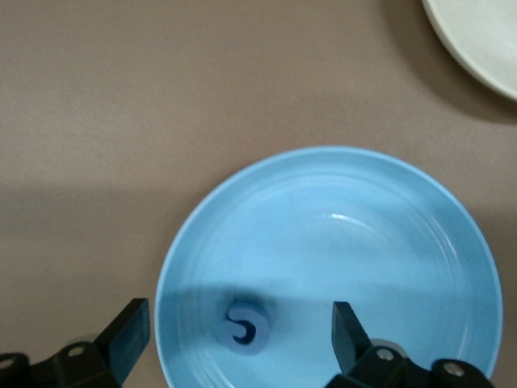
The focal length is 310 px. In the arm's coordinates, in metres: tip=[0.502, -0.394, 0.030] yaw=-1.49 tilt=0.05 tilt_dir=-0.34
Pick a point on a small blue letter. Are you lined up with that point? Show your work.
Small blue letter: at (246, 326)
Going straight down, the gripper lands at: (243, 295)
Offset right in the image: about 0.001 m
Offset up in the image: about -0.019 m
Image right, in the arm's axes = (cos(yaw), sin(yaw)) = (cos(-1.49), sin(-1.49)) = (0.081, -0.997)
Image up, in the arm's axes = (-sin(yaw), cos(yaw)) = (0.997, 0.081)
Move = offset right * image right + offset up * image up = 0.001 * (0.081, -0.997) + (-0.019) * (0.997, 0.081) = (-0.019, -0.003) m
New position = tip + move = (0.502, -0.394) + (-0.019, -0.003) = (0.483, -0.397) m
Distance to move = sqrt((-0.019)^2 + (-0.003)^2) = 0.019 m
Lined up (within 0.02 m)? 0.019 < 0.02, so yes
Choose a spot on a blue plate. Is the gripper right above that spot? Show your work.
Blue plate: at (388, 243)
Going straight down, the gripper lands at: (243, 295)
Offset right in the image: about 0.090 m
Offset up in the image: about 0.031 m
Image right, in the arm's axes = (cos(yaw), sin(yaw)) = (cos(-1.49), sin(-1.49)) = (0.081, -0.997)
Image up, in the arm's axes = (-sin(yaw), cos(yaw)) = (0.997, 0.081)
Move = offset right * image right + offset up * image up = 0.090 * (0.081, -0.997) + 0.031 * (0.997, 0.081) = (0.038, -0.087) m
New position = tip + move = (0.502, -0.394) + (0.038, -0.087) = (0.540, -0.481) m
Distance to move = sqrt(0.038^2 + (-0.087)^2) = 0.095 m
Lined up (within 0.02 m)? 0.095 >= 0.02, so no
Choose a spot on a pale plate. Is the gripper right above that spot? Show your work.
Pale plate: at (485, 41)
Going straight down, the gripper lands at: (243, 295)
Offset right in the image: about 0.148 m
Offset up in the image: about 0.153 m
Image right, in the arm's axes = (cos(yaw), sin(yaw)) = (cos(-1.49), sin(-1.49)) = (0.081, -0.997)
Image up, in the arm's axes = (-sin(yaw), cos(yaw)) = (0.997, 0.081)
Move = offset right * image right + offset up * image up = 0.148 * (0.081, -0.997) + 0.153 * (0.997, 0.081) = (0.165, -0.135) m
New position = tip + move = (0.502, -0.394) + (0.165, -0.135) = (0.667, -0.529) m
Distance to move = sqrt(0.165^2 + (-0.135)^2) = 0.213 m
Lined up (within 0.02 m)? 0.213 >= 0.02, so no
